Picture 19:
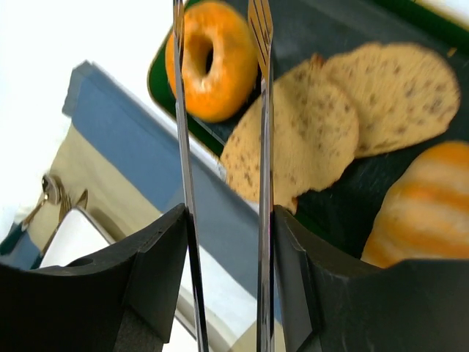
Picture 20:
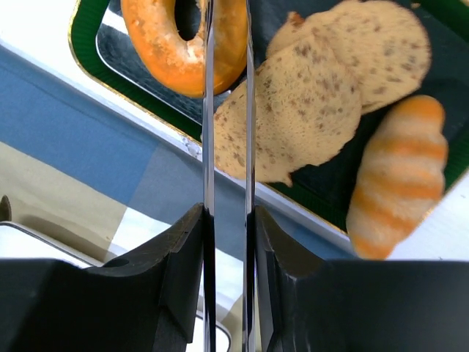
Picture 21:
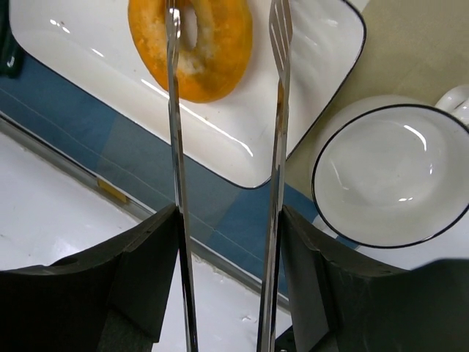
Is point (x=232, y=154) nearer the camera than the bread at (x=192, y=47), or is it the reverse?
The bread at (x=192, y=47), it seems.
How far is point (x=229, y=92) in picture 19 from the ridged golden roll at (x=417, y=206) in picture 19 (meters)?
My estimate is 0.159 m.
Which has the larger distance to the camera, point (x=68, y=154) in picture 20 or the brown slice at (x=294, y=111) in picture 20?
Point (x=68, y=154) in picture 20, I'd say.
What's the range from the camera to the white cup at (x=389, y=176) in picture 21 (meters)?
Close to 0.235 m.
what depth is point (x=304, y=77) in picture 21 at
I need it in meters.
Depth: 0.212 m.
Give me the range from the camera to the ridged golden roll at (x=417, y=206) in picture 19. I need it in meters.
It's roughly 0.180 m from the lens.
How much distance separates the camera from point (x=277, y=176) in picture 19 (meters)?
Estimated at 0.214 m.
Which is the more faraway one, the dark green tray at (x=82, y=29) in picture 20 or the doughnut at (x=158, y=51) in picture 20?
The dark green tray is deeper.
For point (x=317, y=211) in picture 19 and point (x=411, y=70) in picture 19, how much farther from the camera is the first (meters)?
The gap is 0.047 m.
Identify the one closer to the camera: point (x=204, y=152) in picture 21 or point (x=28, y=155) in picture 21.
Point (x=204, y=152) in picture 21, I think.
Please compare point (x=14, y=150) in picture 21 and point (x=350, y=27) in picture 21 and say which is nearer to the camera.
Point (x=350, y=27) in picture 21, by the look of it.
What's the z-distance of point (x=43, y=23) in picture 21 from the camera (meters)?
Its depth is about 0.237 m.
